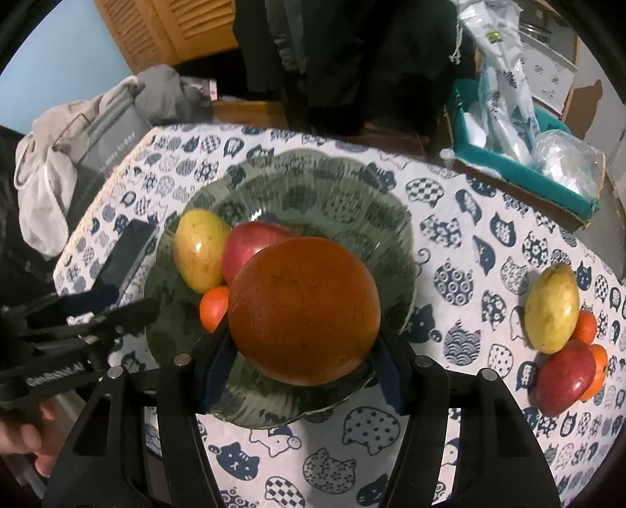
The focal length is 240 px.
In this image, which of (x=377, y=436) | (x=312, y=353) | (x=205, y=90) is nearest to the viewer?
(x=312, y=353)

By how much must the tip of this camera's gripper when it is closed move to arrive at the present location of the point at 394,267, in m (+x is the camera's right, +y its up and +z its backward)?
(0.067, 0.025, -0.042)

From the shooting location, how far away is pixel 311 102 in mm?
422

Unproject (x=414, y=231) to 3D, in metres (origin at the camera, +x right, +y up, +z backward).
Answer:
(0.097, 0.019, -0.193)

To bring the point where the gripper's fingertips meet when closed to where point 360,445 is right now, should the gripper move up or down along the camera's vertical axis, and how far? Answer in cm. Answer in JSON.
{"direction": "down", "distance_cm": 10.2}

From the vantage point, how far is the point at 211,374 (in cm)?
7.1

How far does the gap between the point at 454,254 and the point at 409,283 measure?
0.071 metres

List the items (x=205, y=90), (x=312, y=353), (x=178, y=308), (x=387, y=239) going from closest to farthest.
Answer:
(x=312, y=353) → (x=387, y=239) → (x=178, y=308) → (x=205, y=90)

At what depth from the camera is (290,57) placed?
15.04 inches

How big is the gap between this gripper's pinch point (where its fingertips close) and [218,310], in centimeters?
8.7

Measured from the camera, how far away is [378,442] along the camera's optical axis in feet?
0.418

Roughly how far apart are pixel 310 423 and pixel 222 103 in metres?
0.925

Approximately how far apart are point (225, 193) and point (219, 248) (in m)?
0.110

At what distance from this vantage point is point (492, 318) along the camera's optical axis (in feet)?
0.529

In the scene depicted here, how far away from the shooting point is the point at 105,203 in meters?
0.343

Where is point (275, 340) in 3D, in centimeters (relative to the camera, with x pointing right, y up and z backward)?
(-1.0, -3.1, -8.3)

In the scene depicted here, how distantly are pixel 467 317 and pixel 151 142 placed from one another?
1.896ft

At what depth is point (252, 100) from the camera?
671 millimetres

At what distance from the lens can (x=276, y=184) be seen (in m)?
0.276

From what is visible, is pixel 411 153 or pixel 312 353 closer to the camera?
pixel 312 353

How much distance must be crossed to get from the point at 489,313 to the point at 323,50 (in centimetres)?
45.5

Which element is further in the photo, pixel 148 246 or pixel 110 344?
pixel 148 246

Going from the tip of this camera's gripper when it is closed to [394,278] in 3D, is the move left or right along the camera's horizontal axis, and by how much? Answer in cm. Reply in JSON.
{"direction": "right", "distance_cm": 6.5}

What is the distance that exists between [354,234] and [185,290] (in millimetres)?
191

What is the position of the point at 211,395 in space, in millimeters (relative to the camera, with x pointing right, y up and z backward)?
(-30, -48, -66)

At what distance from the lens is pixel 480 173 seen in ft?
0.969
